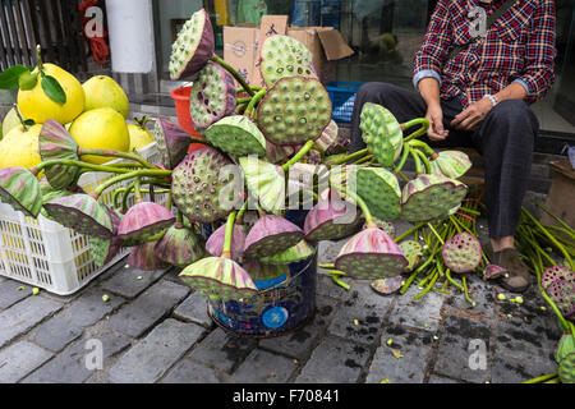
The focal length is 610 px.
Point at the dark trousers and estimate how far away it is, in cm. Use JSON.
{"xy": [487, 139], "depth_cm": 174.2}
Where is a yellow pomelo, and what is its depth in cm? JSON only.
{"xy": [49, 106], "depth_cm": 161.9}
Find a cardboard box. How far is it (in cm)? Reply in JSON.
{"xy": [277, 24], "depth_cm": 232.7}
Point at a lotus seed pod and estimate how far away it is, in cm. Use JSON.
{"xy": [220, 279], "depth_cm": 103.1}
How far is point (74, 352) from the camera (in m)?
1.437
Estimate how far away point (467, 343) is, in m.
1.477
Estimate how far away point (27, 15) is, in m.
2.666
